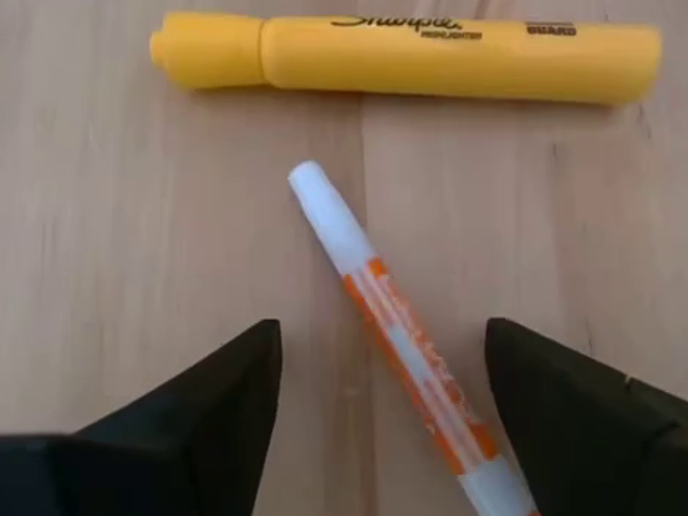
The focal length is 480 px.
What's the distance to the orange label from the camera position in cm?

10.4cm

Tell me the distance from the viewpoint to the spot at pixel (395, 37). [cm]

10.8cm

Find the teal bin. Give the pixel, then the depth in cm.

no teal bin in this image

